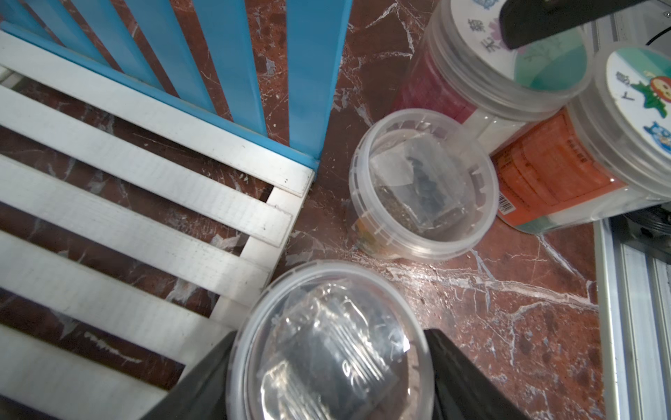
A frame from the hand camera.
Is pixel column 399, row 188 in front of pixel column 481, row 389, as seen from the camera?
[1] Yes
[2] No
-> 2
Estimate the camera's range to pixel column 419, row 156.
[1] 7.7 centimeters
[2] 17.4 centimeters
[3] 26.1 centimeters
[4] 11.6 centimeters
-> 4
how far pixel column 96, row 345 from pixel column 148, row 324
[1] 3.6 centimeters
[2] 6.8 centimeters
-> 1
